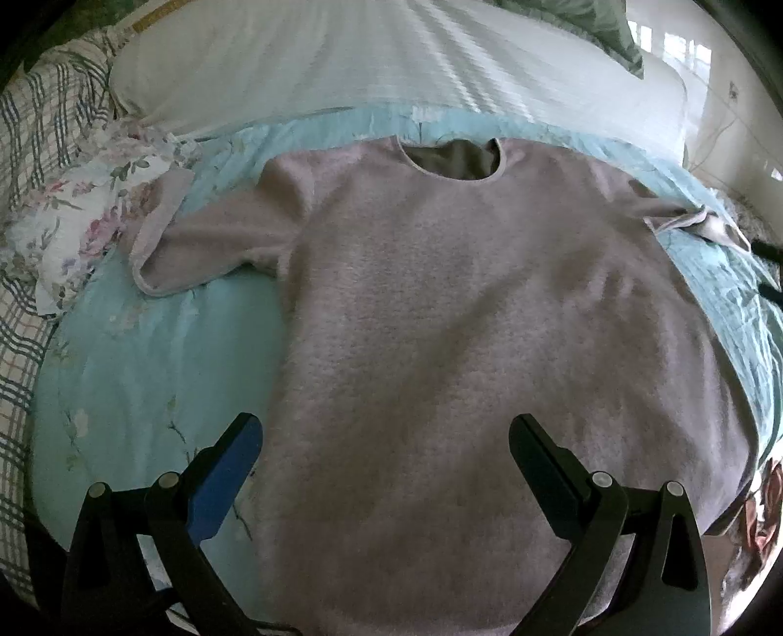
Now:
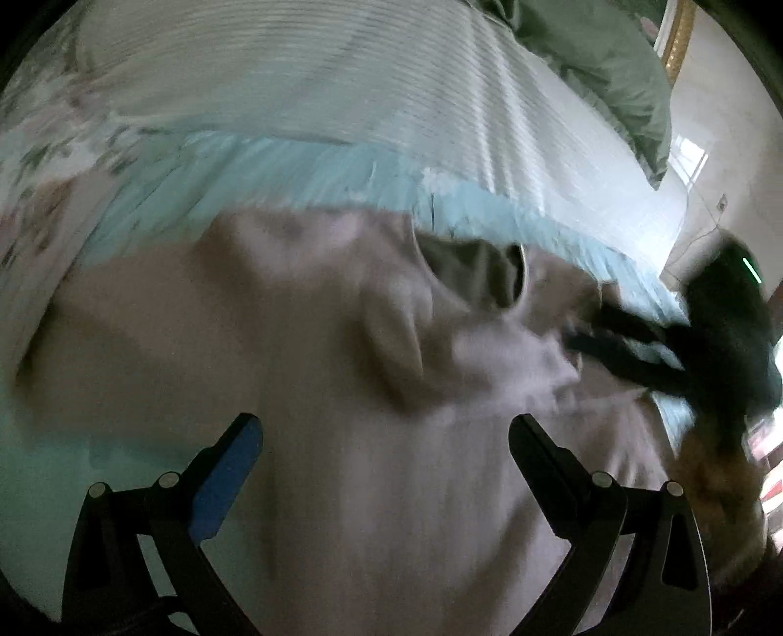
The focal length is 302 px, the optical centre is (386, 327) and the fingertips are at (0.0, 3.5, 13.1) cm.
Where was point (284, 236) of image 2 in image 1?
[311, 163]
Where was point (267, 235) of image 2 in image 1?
[299, 163]
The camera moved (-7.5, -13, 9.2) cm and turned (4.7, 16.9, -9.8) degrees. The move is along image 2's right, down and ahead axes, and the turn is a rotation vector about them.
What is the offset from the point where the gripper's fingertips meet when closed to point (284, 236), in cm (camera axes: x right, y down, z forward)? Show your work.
In image 1: (311, 163)
Lens distortion: too large to triangulate
Estimated depth: about 22.3 cm
Right of the camera: about -8.1 cm
Down from the camera: about -7.2 cm
Offset = (right, down, depth) - fingertips = (-8.1, -7.2, 22.3) - (0.0, 3.5, 13.1) = (-8.1, -10.7, 9.2) cm
If I closed now, would that point be between the fingertips? no
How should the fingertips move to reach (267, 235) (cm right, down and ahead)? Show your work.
In image 1: (299, 163)
Lens distortion: too large to triangulate
Estimated depth: about 20.8 cm
Right of the camera: about -9.0 cm
Down from the camera: about -7.0 cm
Offset = (right, down, depth) - fingertips = (-9.0, -7.0, 20.8) - (0.0, 3.5, 13.1) = (-9.0, -10.5, 7.7) cm
If I closed now, would that point be between the fingertips? no
